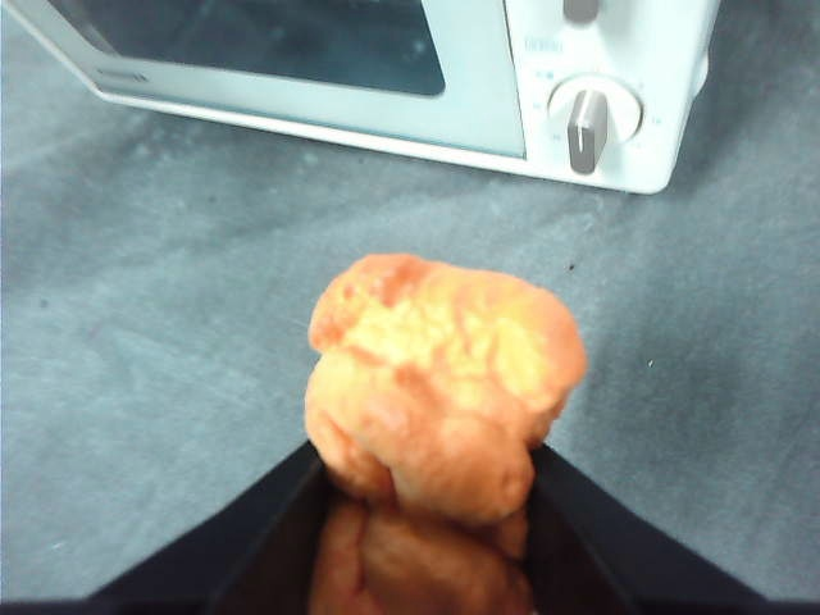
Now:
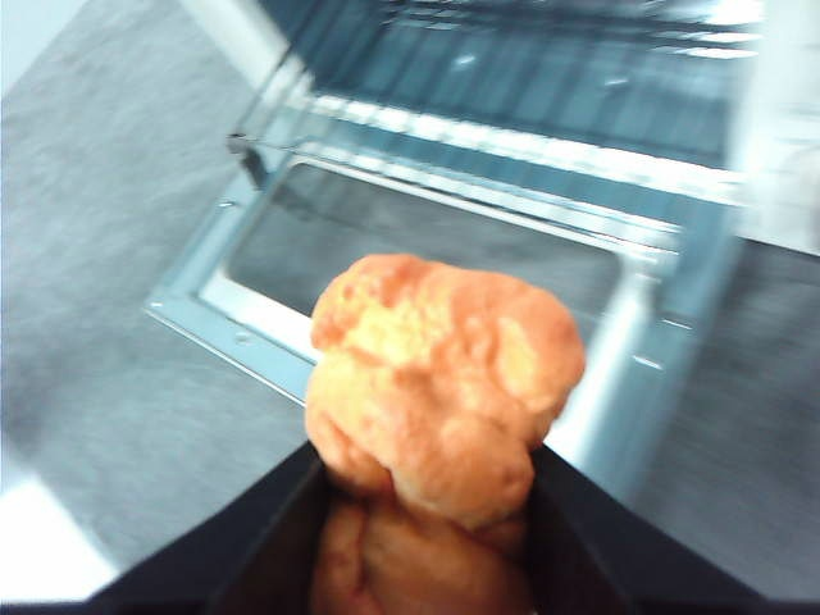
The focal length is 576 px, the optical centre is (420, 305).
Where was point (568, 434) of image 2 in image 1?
hidden
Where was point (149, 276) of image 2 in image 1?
out of view
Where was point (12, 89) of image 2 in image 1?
out of view
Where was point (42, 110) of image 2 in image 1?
out of view
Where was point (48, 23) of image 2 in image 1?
out of view
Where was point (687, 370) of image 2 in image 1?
hidden
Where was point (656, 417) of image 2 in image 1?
hidden
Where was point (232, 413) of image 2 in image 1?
[65, 400]
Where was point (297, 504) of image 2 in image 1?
on the gripper
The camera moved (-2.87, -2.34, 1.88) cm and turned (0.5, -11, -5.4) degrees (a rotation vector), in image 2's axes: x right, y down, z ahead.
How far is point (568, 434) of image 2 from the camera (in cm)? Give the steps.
Match in image 1: hidden, so can't triangulate
Depth ≈ 27.1 cm
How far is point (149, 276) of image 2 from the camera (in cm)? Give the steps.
Match in image 1: out of view, so can't triangulate
Depth ≈ 43.3 cm
